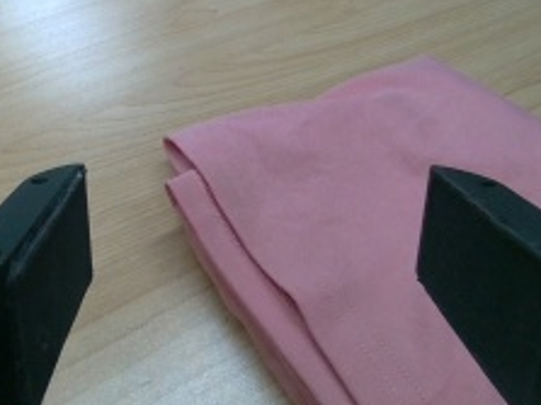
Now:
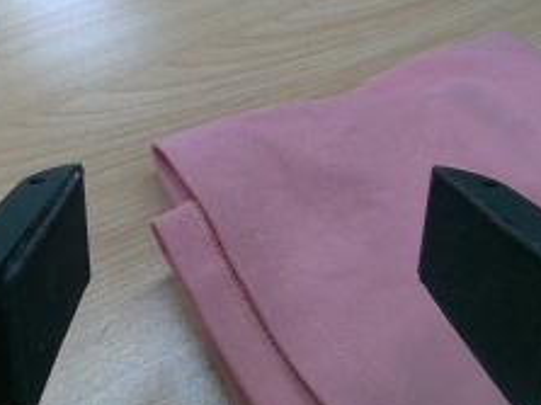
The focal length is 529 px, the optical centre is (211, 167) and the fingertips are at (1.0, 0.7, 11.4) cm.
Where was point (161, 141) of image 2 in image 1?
[170, 134]
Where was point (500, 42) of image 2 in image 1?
[425, 64]
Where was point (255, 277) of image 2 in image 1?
[247, 230]
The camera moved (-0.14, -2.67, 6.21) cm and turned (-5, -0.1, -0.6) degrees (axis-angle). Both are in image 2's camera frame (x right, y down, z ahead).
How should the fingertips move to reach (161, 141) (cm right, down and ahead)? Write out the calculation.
Match in image 1: (170, 134)
Lens distortion: small
With the camera's turn undone = (170, 134) rotated by (5, 0.1, 0.6) degrees = (171, 87)
Disparity in y = 87 - 141 = -54 px
Pixels from centre = 87 - 167 = -80 px
Depth = (focal length * move down - pixels from centre * move ahead) / disparity = (529 * (-2.67) - (-80) * 6.21) / (-54) = (-1412.43 - (-496.8)) / (-54) = -915.63 / (-54) = 17.0 cm
Right of the camera = (x - centre x) * depth / focal length = (161 - 211) * 17.0 / 529 = -1.6 cm
Down from the camera = (y - centre y) * depth / focal length = (141 - 167) * 17.0 / 529 = -0.8 cm
Offset = (right, down, depth) - fingertips = (-1.6, -0.8, 17.0) - (1.0, 0.7, 11.4) = (-2.6, -1.5, 5.6) cm
Between the fingers? no
